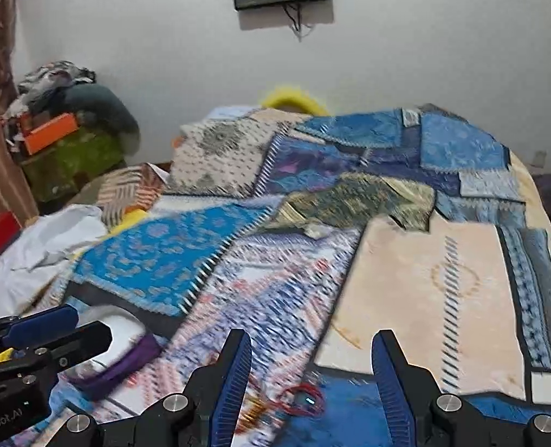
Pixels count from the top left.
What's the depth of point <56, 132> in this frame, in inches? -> 51.7 in
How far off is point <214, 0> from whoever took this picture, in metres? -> 1.267 m
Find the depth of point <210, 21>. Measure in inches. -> 52.4 in
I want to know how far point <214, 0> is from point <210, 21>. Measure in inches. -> 4.3 in
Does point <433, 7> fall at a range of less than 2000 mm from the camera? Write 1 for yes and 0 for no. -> 1
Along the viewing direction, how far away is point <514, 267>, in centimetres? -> 28.6 cm
